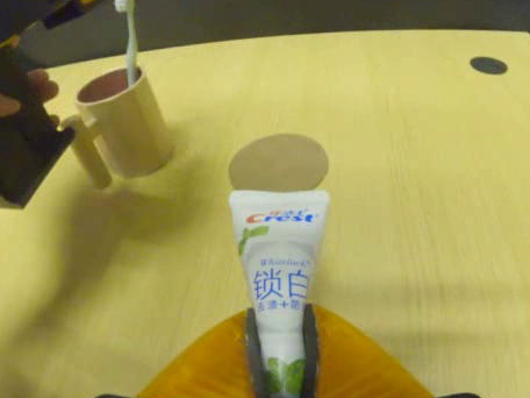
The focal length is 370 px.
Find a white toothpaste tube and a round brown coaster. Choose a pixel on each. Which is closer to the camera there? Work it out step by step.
White toothpaste tube: at (279, 257), depth ≈ 15.0 cm
Round brown coaster: at (278, 163), depth ≈ 34.0 cm
Depths: 15.0 < 34.0
Closer to the camera: white toothpaste tube
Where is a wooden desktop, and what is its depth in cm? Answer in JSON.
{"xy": [474, 211], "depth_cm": 26.7}
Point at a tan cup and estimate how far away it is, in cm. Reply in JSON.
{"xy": [123, 123], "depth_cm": 30.3}
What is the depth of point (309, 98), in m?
0.421
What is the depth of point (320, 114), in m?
0.394
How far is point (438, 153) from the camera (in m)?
0.325
